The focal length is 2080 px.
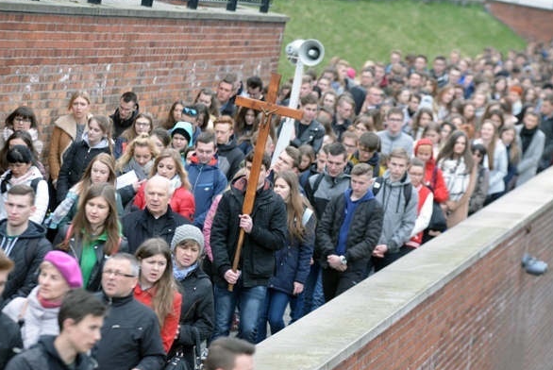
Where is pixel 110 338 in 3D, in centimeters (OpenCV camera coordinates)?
(-90, 84, 1134)

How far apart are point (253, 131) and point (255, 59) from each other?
5.66m

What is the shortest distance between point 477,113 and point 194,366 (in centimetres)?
1933

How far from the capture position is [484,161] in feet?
83.7

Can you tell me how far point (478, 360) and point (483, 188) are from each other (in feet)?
12.5

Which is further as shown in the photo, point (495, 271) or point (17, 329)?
point (495, 271)

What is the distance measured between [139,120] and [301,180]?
1.71 m

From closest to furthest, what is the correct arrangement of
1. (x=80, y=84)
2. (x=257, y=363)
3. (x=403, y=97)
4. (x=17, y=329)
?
(x=17, y=329) → (x=257, y=363) → (x=80, y=84) → (x=403, y=97)

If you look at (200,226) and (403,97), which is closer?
(200,226)

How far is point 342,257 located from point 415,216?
68.3 inches

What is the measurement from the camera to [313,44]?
1994 centimetres

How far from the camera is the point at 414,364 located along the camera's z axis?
1718 centimetres

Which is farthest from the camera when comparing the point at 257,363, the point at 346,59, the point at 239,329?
the point at 346,59

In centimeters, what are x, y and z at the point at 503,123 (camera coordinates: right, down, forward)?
(310, -84, 2838)

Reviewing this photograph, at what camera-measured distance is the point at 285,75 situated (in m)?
37.7

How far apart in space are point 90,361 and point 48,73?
31.5 feet

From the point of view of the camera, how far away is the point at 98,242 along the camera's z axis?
13072 millimetres

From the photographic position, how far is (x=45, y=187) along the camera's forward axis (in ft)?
50.0

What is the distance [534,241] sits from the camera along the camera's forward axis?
25.0 metres

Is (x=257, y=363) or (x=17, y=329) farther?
(x=257, y=363)

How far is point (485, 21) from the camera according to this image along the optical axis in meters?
72.0

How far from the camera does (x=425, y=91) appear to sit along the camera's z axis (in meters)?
32.5

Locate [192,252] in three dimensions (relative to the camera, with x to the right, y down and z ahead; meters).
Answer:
(-0.54, 0.44, 13.42)
